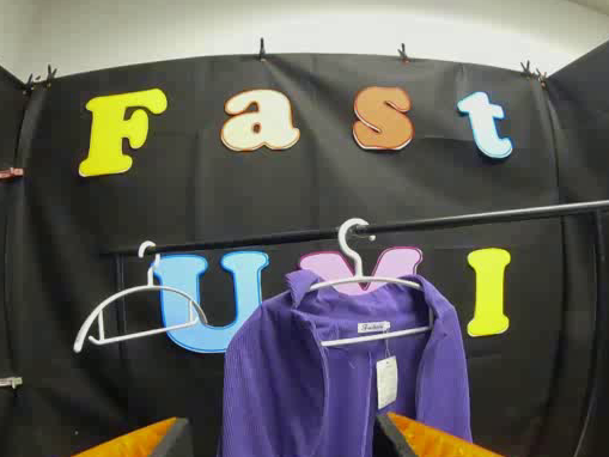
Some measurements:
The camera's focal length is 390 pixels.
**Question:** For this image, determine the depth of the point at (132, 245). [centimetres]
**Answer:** 102.4 centimetres.

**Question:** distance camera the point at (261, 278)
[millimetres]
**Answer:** 1037 millimetres.

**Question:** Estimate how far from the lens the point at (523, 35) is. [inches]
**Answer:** 62.6 inches.

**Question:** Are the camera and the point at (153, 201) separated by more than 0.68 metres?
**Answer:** Yes.

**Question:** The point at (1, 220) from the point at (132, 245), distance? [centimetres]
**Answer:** 47.3 centimetres.

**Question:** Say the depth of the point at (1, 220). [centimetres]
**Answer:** 93.2 centimetres.

